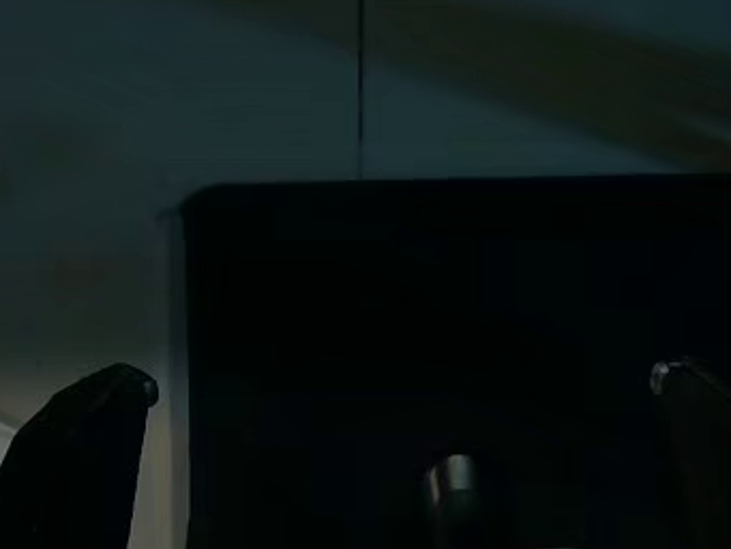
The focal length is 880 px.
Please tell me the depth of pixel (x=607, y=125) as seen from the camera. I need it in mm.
627mm.
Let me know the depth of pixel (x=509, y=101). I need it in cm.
63.1cm.
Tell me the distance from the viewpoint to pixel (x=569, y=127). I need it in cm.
62.9cm.
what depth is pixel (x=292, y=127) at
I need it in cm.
63.6cm.
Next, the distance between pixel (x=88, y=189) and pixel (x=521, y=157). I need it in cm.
31.8cm.
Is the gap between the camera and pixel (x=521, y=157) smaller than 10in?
No.
